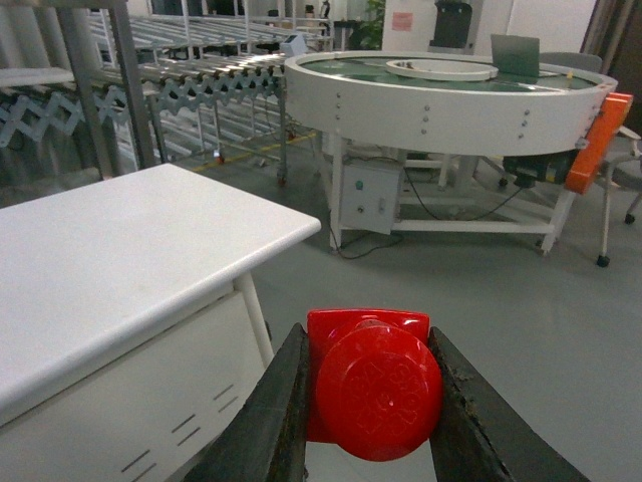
more distant of pixel (245, 428) / pixel (231, 203): Pixel (231, 203).
pixel (231, 203) to pixel (59, 83) dist: 147.9 cm.
spatial distance pixel (61, 350) to pixel (378, 433): 49.1 cm.
pixel (216, 359) camera range: 78.4 cm.
deeper of pixel (59, 83) and pixel (372, 419): Pixel (59, 83).
depth diff pixel (61, 350) - pixel (378, 433): 37.6 cm.
distance pixel (216, 359) to pixel (372, 419): 76.2 cm.
